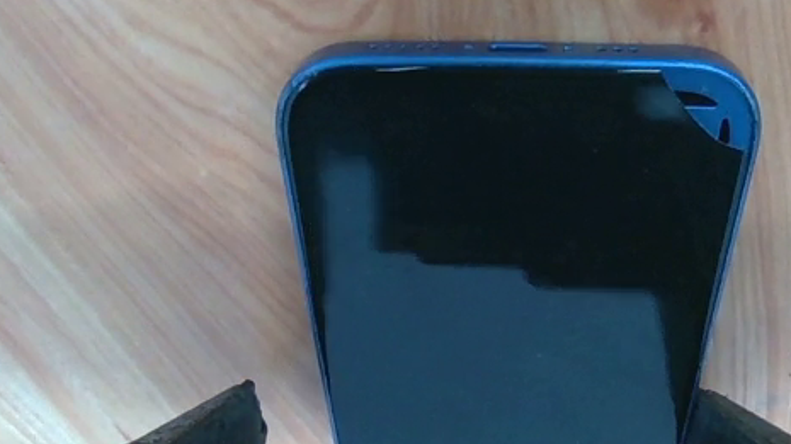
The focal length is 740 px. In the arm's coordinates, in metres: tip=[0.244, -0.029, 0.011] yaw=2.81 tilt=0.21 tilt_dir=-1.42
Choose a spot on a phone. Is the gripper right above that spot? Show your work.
Phone: pixel (514, 172)
Going straight down, the gripper lands at: (474, 397)
Offset right in the picture ≈ 0.006 m
Offset up in the picture ≈ 0.053 m
Picture right, in the arm's axes = (cos(yaw), sin(yaw)) = (cos(2.81), sin(2.81)) = (-0.946, 0.326)
Picture up, in the arm's axes = (-sin(yaw), cos(yaw)) = (-0.326, -0.946)
Move = offset right · picture right + offset up · picture up = 0.006 · (-0.946, 0.326) + 0.053 · (-0.326, -0.946) = (-0.023, -0.048) m
Target = tip + move = (0.244, -0.029) + (-0.023, -0.048) = (0.221, -0.077) m
Distance to move = √((-0.023)² + (-0.048)²) = 0.053 m
Lined up (within 0.02 m)? 0.053 ≥ 0.02, so no
